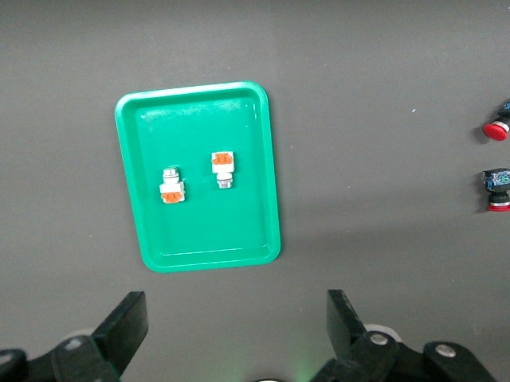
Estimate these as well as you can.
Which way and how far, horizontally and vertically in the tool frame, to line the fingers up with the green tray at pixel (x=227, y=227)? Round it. Left 5 cm; down 4 cm.
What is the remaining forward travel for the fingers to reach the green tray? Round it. 43 cm.
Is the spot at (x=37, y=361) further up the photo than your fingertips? No.
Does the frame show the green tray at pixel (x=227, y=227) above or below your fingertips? Above.
